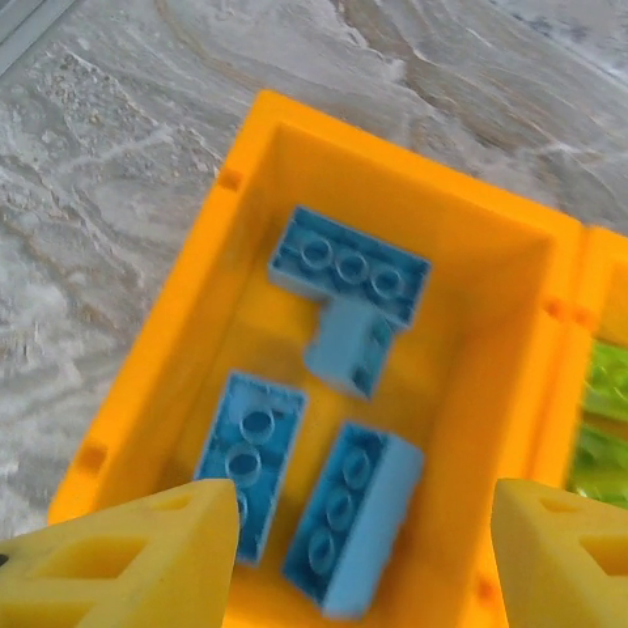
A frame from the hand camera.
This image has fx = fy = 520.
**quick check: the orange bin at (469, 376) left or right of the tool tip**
right

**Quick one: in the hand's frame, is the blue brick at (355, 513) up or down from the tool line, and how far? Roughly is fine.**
down 7cm

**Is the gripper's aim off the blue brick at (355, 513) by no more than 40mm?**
no

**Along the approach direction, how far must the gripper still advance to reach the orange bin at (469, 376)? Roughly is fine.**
11cm

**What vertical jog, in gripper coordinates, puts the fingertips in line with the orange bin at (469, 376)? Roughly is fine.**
down 4cm

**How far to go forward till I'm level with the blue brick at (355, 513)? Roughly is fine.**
7cm

